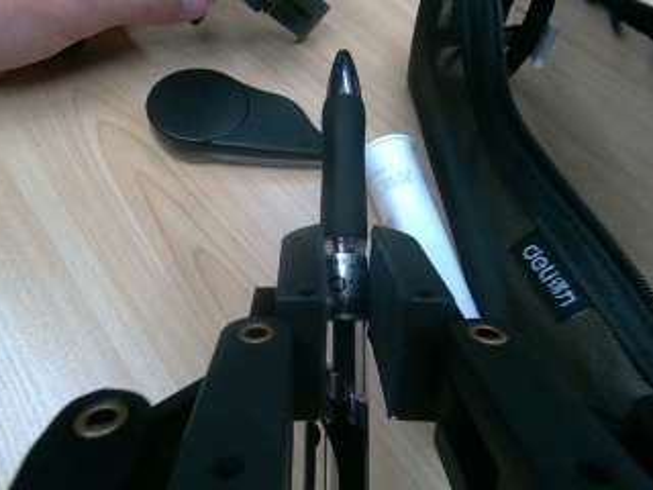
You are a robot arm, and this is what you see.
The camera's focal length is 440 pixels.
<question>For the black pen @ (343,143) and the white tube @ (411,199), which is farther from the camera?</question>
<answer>white tube</answer>
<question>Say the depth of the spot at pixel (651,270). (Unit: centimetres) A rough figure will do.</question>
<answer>21</answer>
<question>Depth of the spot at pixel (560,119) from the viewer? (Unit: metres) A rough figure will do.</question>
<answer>0.25</answer>
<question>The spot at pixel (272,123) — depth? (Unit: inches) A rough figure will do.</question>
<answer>8</answer>
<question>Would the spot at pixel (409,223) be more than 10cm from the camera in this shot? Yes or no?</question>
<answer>Yes.</answer>
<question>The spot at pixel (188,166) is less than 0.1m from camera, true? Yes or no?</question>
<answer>No.</answer>
